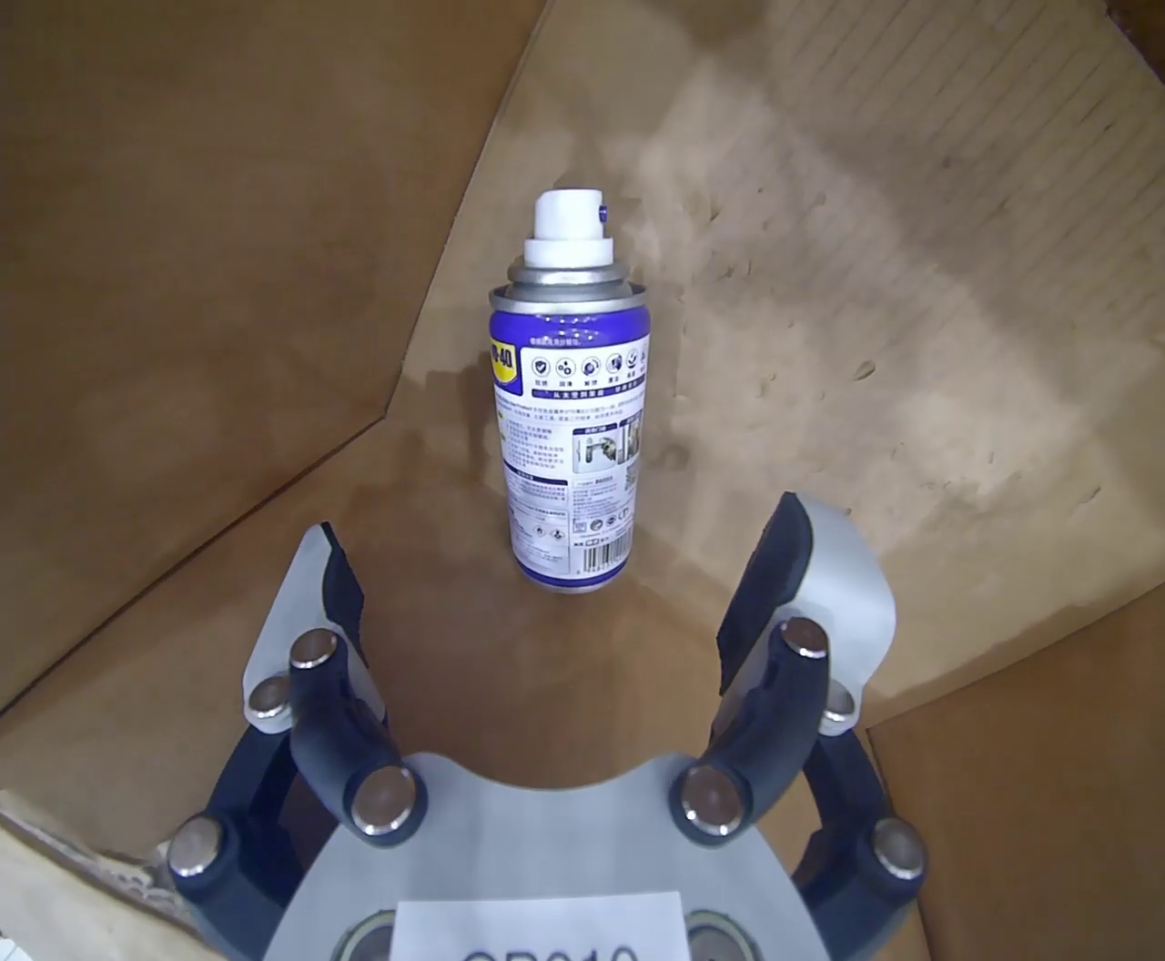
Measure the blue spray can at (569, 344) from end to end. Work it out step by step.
Real size ≈ 11.5 cm
Edges: (569, 187), (569, 591)
Size in the image = 591 − 187 = 404 px
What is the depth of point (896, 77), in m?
0.098
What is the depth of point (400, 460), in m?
0.175
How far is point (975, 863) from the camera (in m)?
0.145
